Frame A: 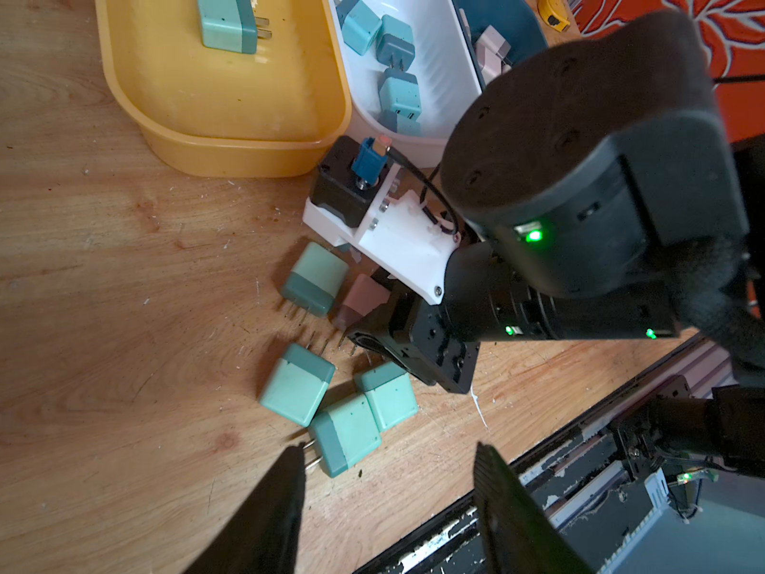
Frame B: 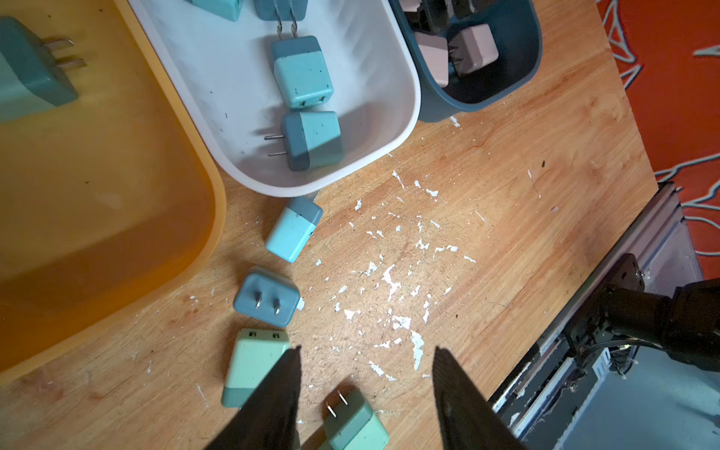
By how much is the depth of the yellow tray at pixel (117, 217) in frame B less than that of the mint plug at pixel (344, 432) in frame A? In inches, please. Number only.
2.2

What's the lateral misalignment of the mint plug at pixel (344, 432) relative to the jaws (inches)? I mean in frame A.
left 1.2

